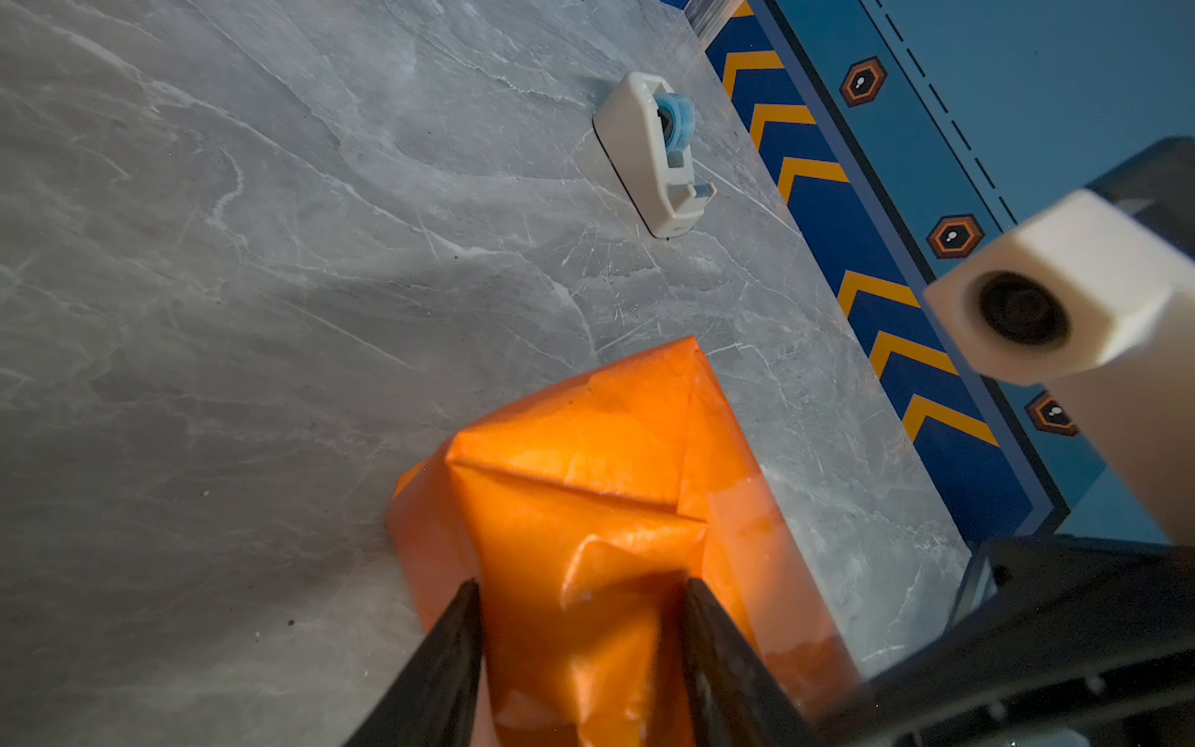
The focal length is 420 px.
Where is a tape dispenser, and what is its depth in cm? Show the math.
Location: (652, 154)
Opposite edges: (617, 174), (693, 133)
Span in the image = √((693 - 617)² + (174 - 133)²) = 86 px
Actual span ≈ 6.7 cm
Depth = focal length · actual span / span in the image = 420 · 6.7 / 86 = 32.7 cm
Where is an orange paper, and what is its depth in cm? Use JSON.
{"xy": [582, 465], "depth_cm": 9.0}
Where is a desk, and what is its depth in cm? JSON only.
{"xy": [259, 259], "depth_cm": 19.3}
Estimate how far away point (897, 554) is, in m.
0.382
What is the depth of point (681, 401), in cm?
11.1
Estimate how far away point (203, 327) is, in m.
0.174
